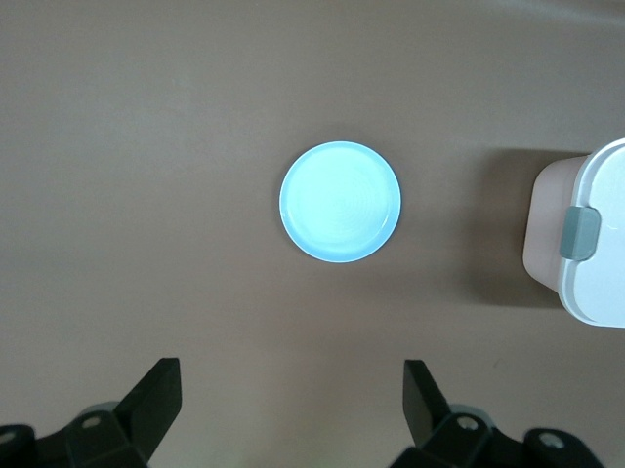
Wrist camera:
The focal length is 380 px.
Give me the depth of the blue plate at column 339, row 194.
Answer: Maybe 59.2 centimetres.
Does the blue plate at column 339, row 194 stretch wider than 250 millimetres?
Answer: No
